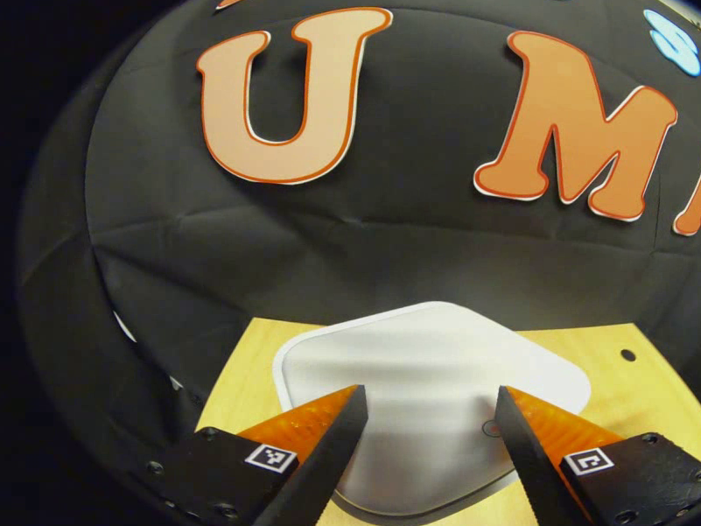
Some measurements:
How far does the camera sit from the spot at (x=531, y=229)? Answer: 39.2 cm.
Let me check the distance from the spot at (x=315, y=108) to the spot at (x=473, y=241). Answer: 34.0 cm.
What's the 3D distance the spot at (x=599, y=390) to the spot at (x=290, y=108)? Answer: 84.1 cm.
